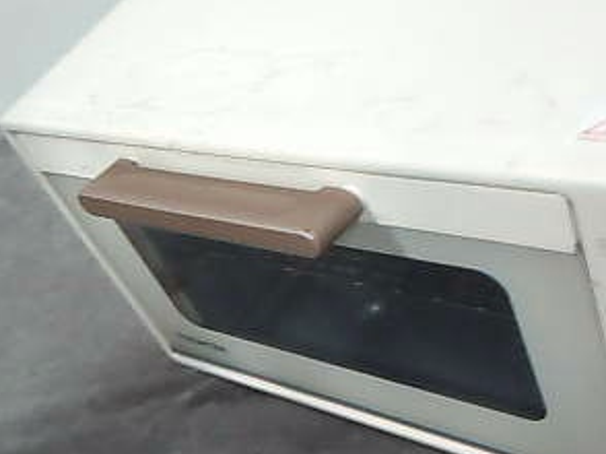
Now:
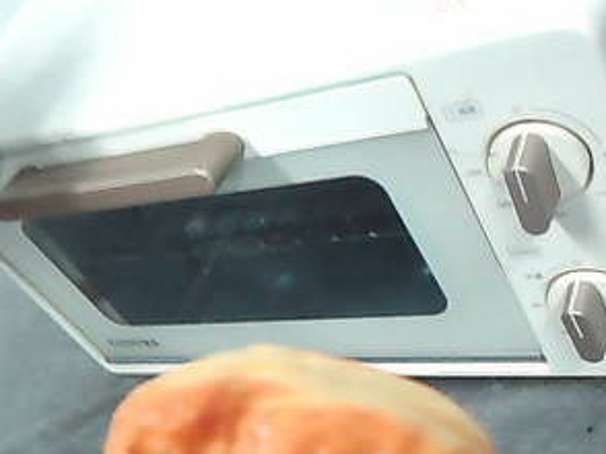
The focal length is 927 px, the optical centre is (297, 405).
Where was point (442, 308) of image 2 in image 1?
[539, 417]
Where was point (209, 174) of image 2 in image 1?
[316, 237]
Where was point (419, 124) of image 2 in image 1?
[566, 248]
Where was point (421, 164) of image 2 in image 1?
[557, 285]
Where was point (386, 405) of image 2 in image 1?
moved
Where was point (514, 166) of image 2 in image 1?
out of view
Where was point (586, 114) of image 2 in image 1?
out of view
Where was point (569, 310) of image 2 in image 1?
out of view
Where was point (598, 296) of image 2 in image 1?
out of view
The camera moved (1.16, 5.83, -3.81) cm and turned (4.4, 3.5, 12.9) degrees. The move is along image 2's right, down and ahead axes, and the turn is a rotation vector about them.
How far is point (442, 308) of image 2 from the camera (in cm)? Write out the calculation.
In image 1: (539, 417)
Lens distortion: small
Corrected for the turn = (539, 417) rotated by (-4.4, -3.5, -12.9) degrees = (485, 440)
Parallax in y = 440 - 308 = 132 px
Pixels from centre = 440 - 405 = 35 px
Depth = (focal length · move down - pixels from centre · move ahead) / parallax = (927 · 5.83 - 35 · (-3.81)) / 132 = (5404.41 - (-133.35)) / 132 = 5537.76 / 132 = 42.0 cm
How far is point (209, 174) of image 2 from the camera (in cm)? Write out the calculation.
In image 1: (316, 237)
Lens distortion: small
Corrected for the turn = (316, 237) rotated by (-4.4, -3.5, -12.9) degrees = (230, 315)
Parallax in y = 315 - 174 = 141 px
Pixels from centre = 315 - 405 = -90 px
Depth = (focal length · move down - pixels from centre · move ahead) / parallax = (927 · 5.83 - (-90) · (-3.81)) / 141 = (5404.41 - 342.9) / 141 = 5061.51 / 141 = 35.9 cm
